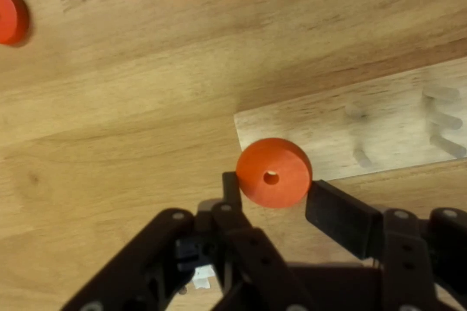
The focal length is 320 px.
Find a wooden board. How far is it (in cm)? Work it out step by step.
Pixel: (308, 120)
Opposite edges: (361, 82), (383, 170)
Apparent size = sqrt((383 - 361)^2 + (170 - 82)^2) = 91 px
Actual size: about 5.3 cm
Depth = focal length * actual size / apparent size = 320 * 5.3 / 91 = 18.6 cm
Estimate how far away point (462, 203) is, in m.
0.193
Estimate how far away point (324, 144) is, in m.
0.191
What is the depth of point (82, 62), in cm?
22.7
